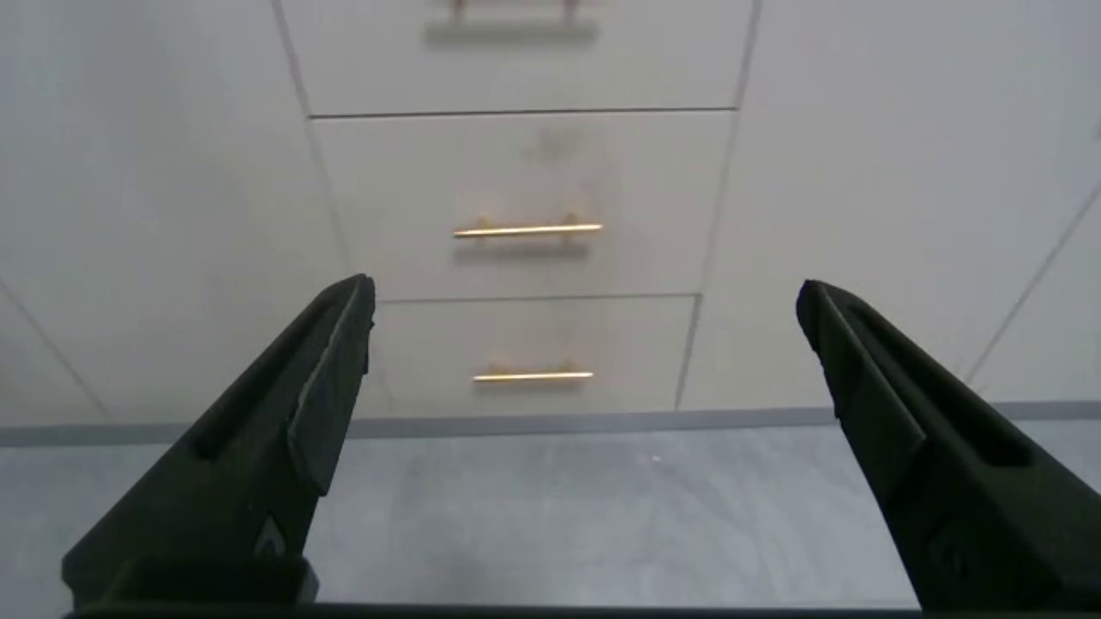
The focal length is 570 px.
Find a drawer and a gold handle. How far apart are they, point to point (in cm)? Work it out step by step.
Drawer: pixel (399, 57), depth ≈ 49.7 cm
Gold handle: pixel (572, 226), depth ≈ 60.3 cm
Gap in the image plane ≈ 20.6 cm
Depth gap = 60.3 - 49.7 = 10.6 cm
Total distance = √(gap in the image plane² + depth gap²) = √(20.6² + 10.6²) = 23.2 cm
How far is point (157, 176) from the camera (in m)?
0.56
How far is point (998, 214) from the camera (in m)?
0.64
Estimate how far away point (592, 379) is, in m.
0.82
